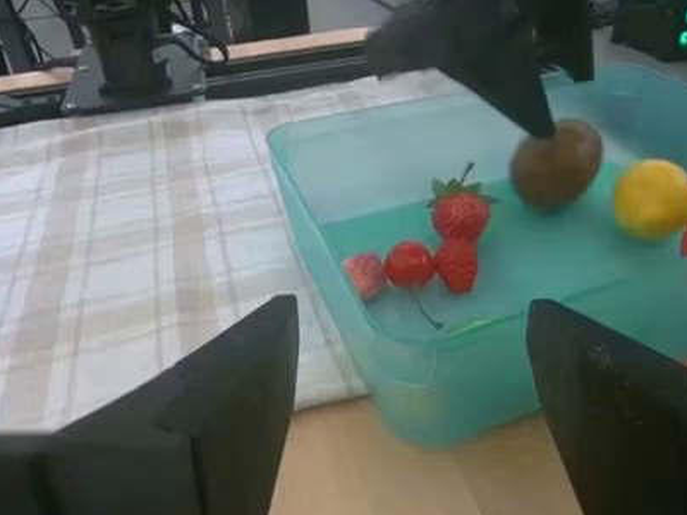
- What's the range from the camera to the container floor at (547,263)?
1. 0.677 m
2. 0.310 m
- 2
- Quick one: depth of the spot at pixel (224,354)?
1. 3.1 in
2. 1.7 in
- 1
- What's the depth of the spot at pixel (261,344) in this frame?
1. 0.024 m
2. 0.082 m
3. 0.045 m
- 2
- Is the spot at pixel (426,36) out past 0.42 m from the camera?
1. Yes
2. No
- 2
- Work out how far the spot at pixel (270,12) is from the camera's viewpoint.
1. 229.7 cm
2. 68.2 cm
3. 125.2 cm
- 1
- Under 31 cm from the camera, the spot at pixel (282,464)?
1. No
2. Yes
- 2
